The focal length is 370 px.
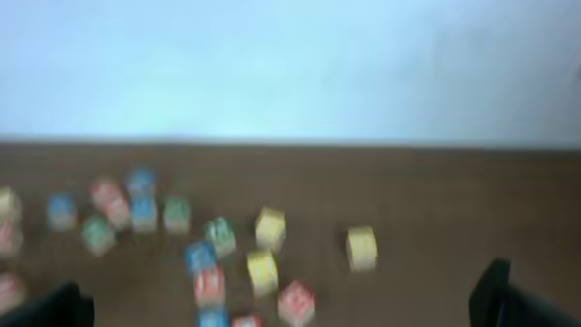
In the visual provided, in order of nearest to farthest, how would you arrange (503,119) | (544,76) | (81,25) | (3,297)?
(3,297) < (81,25) < (544,76) < (503,119)

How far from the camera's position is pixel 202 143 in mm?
616

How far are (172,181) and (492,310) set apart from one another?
0.522 meters

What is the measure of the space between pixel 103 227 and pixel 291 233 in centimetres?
25.1

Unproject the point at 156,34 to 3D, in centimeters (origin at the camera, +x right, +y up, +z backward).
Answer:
(-18.1, 17.4, -48.4)

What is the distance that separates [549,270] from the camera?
18.08 inches

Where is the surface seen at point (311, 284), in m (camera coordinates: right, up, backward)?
(0.025, -0.146, -0.444)

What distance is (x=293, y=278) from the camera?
1.475ft

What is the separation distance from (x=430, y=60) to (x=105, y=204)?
0.481 m

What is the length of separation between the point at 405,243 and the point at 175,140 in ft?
1.309

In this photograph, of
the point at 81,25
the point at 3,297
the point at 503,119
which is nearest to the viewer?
the point at 3,297

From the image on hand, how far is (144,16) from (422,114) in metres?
0.418

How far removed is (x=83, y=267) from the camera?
45.6 centimetres

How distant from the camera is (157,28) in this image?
18.84 inches

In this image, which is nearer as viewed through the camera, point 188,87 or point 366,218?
point 366,218

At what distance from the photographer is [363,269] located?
0.458 meters

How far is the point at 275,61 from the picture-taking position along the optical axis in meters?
0.510

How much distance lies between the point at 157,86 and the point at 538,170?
58.5cm

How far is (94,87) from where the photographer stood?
1.803 feet

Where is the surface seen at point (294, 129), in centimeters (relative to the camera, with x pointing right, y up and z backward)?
(0.5, 5.5, -60.0)

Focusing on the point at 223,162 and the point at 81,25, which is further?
the point at 223,162

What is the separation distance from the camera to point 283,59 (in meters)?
0.507
